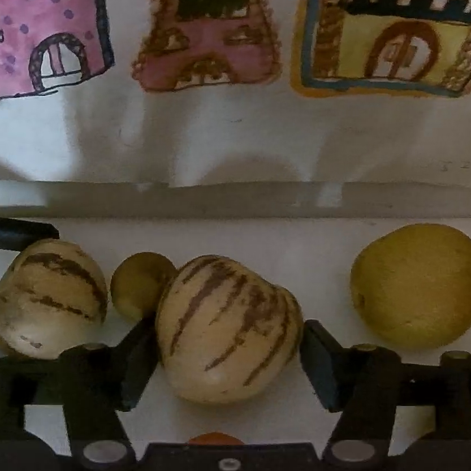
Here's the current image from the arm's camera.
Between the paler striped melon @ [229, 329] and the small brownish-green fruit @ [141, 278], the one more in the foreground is the paler striped melon.
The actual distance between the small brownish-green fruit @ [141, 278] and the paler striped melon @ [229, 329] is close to 5.3 cm.
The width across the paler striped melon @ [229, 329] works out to 4.4 cm.
